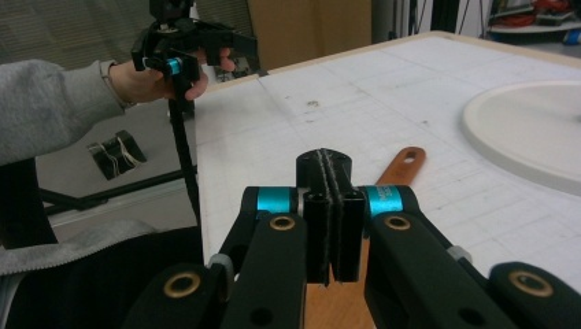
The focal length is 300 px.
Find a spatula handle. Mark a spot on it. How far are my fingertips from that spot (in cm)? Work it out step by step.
Where the fingertips would meet: at (313, 181), depth ≈ 11.2 cm
Spatula handle: at (400, 165), depth ≈ 26.7 cm
Ahead = object depth - fingertip depth = 26.7 - 11.2 = 15.5 cm
Right of the fingertips ≈ 9.0 cm
Down from the fingertips ≈ -0.6 cm
Total distance = sqrt(ahead^2 + right^2 + down^2) = sqrt(15.5^2 + 9.0^2 + (-0.6)^2) = 17.9 cm
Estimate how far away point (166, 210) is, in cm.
127.1
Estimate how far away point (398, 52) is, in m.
0.569
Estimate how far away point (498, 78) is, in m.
0.404
